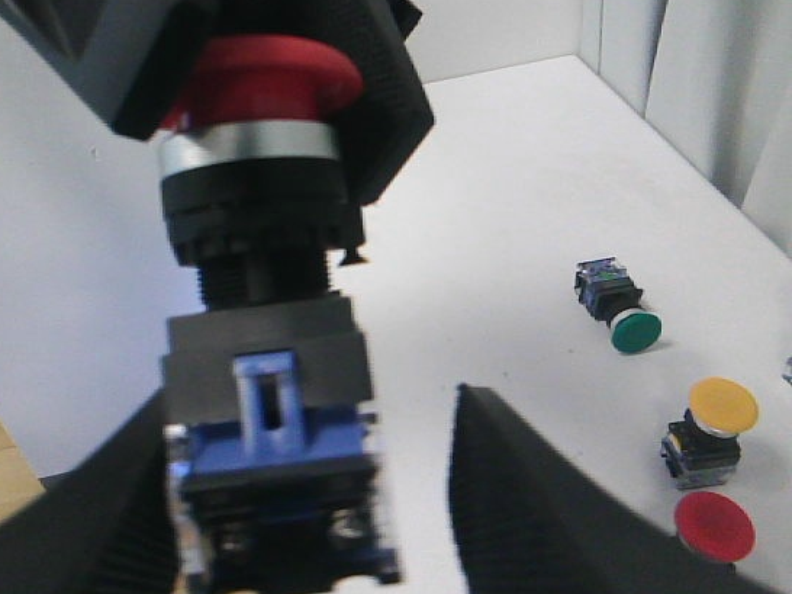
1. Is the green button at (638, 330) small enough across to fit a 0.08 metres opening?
yes
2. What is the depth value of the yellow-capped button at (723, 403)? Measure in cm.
44.2 centimetres
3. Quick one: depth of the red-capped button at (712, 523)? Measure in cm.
39.1 centimetres
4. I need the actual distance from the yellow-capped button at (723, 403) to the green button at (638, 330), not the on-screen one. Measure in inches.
4.5 inches
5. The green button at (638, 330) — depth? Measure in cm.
55.1 centimetres
